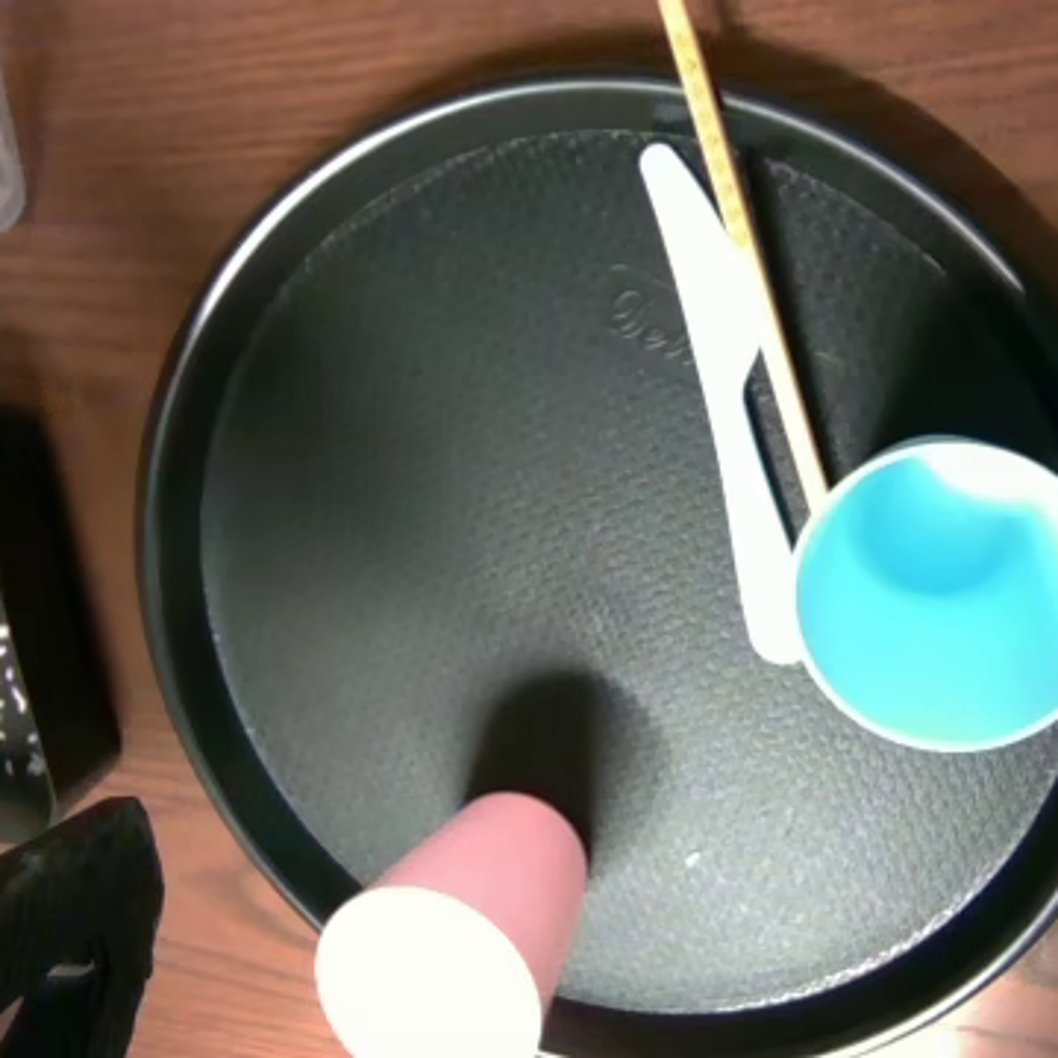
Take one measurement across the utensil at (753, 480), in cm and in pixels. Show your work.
Real size ≈ 16.7 cm
Edge pixels: (681, 160), (795, 661)
Size in the image = sqrt((795 - 681)^2 + (661 - 160)^2) = 514 px
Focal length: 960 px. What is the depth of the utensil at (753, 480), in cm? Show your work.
Distance from the camera = focal length * real size / size in the image = 960 * 16.7 / 514 = 31.2 cm
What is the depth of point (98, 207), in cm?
36.2
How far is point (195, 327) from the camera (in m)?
0.338
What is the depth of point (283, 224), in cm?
32.3
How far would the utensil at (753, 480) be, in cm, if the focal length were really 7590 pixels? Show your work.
Distance from the camera = focal length * real size / size in the image = 7590 * 16.7 / 514 = 246.6 cm
